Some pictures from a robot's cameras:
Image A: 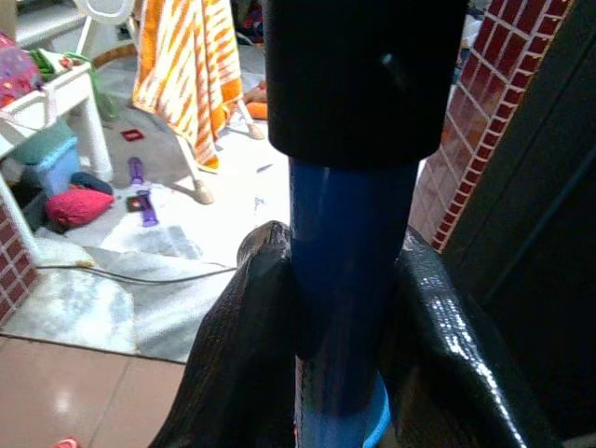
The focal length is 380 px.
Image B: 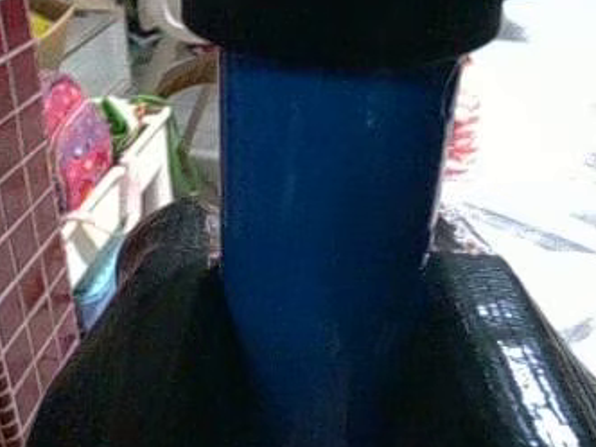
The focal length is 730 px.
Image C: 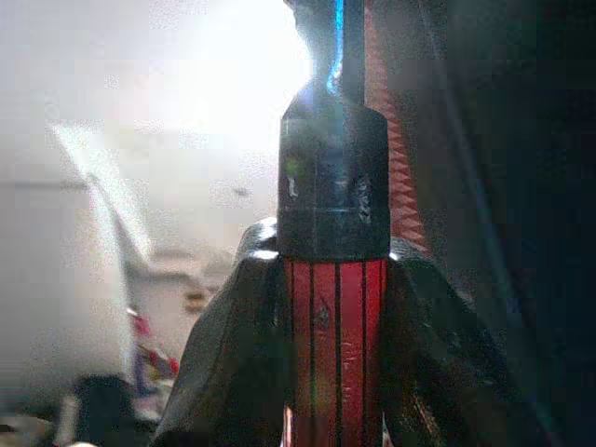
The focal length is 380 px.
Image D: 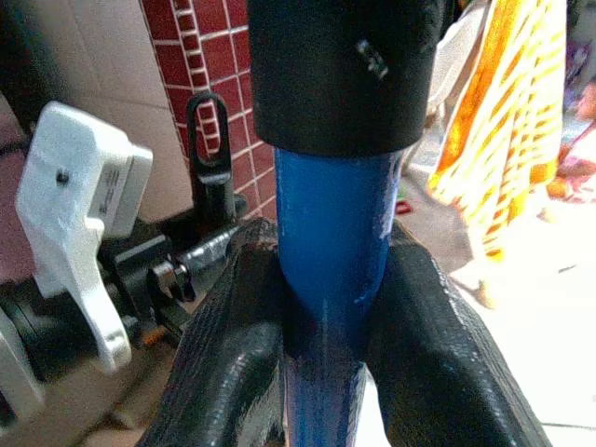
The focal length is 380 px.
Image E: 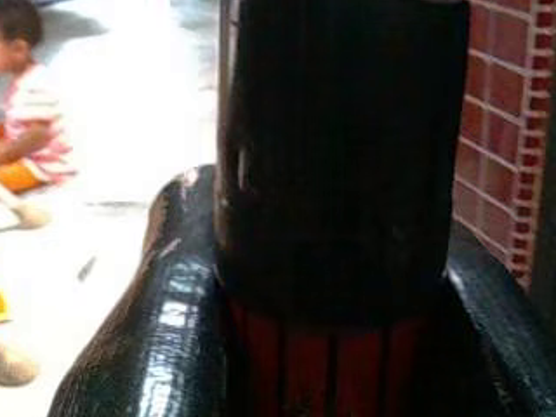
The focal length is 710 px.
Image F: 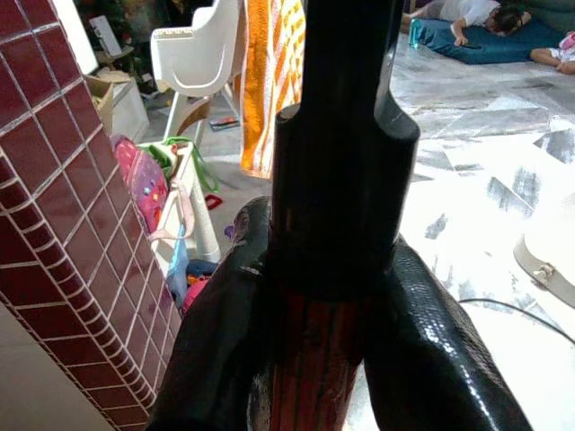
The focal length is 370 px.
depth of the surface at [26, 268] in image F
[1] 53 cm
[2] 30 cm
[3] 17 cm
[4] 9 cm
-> [2]
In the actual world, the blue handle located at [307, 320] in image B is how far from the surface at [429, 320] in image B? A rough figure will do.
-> 1 cm
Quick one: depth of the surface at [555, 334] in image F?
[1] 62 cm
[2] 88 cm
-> [2]
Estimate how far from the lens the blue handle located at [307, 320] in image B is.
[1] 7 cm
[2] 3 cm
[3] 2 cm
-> [1]
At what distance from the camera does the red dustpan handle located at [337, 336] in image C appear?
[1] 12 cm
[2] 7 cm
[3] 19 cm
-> [2]
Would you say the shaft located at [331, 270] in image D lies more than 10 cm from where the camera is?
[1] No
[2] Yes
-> [1]
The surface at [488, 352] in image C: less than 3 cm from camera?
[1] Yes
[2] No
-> [2]
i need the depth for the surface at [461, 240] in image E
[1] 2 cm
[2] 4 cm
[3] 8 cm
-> [3]
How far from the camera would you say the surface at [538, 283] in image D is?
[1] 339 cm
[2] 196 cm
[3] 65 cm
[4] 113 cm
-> [4]
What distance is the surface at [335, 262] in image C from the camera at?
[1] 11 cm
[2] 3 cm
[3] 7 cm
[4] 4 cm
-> [3]
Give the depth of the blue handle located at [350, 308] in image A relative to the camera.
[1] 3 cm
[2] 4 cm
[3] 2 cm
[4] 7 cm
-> [4]
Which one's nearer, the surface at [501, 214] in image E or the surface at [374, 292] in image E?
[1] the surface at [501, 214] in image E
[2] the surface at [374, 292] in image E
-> [2]
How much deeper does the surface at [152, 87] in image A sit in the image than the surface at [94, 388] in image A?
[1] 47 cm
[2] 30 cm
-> [2]
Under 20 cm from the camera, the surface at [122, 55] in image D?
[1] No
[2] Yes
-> [1]
